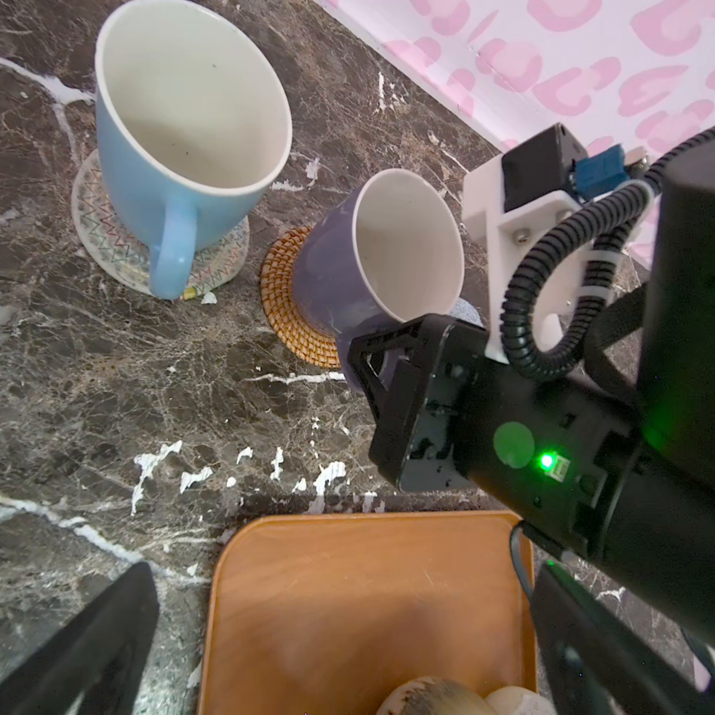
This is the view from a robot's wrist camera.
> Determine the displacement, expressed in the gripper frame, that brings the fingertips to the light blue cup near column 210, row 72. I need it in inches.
Left: 2.5 inches, up: 4.6 inches, forward: 7.1 inches
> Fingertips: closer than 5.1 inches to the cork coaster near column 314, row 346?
No
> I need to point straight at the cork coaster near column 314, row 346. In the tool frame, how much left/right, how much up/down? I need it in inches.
Left: 0.7 inches, down: 1.6 inches
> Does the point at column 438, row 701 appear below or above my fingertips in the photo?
Below
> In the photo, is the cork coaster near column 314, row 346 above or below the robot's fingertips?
Above
